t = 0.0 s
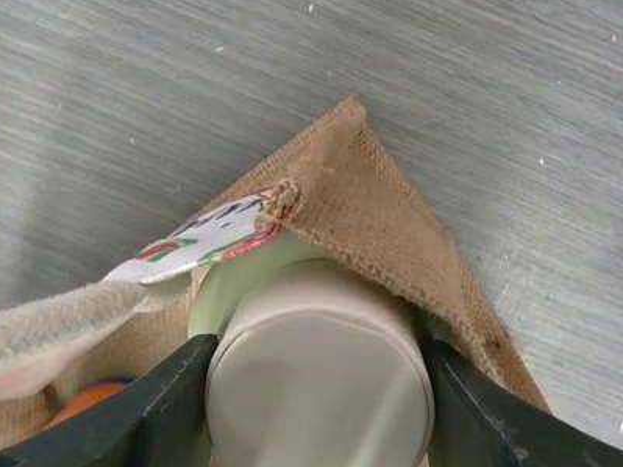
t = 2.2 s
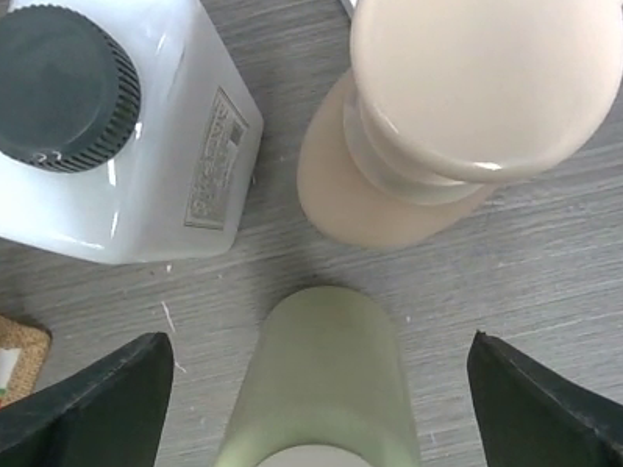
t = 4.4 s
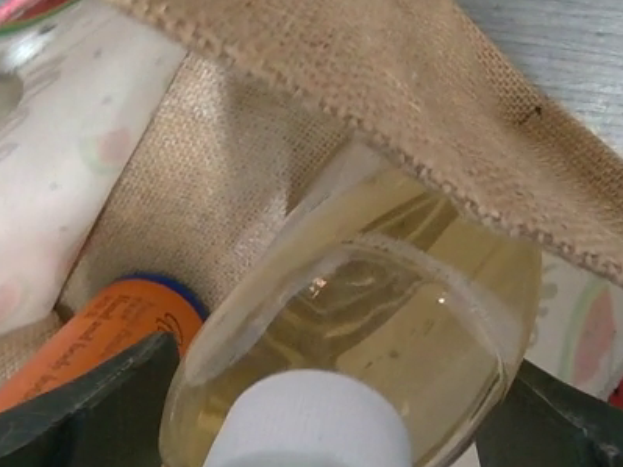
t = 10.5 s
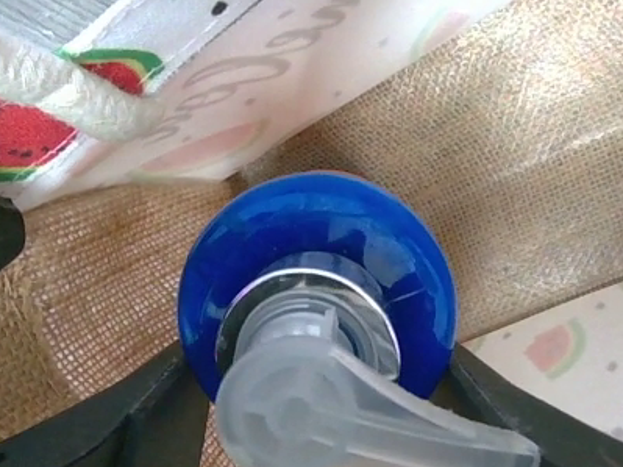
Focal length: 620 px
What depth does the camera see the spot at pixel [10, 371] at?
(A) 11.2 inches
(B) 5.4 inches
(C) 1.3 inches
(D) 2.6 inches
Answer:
B
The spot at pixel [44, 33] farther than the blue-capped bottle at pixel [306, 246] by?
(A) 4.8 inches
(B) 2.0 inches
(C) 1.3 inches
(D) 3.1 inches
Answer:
A
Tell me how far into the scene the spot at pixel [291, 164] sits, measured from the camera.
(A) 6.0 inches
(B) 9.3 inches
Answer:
B
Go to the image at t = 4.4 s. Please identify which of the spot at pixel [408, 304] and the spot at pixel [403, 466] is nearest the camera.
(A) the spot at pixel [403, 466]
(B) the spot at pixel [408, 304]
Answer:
A
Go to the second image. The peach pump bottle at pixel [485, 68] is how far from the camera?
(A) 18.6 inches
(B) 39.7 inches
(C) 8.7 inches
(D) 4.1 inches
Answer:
D
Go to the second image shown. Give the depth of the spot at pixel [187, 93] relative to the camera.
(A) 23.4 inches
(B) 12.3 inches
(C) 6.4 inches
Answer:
C
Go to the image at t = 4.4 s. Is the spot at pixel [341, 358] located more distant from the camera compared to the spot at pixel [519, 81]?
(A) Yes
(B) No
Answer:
B
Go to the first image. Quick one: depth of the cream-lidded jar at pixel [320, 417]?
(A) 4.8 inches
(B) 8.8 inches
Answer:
A
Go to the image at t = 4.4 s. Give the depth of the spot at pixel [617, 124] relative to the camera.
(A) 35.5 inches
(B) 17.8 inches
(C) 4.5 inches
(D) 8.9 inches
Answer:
D
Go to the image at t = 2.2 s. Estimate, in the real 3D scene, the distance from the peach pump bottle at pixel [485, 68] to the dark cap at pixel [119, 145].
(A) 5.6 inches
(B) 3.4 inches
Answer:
B
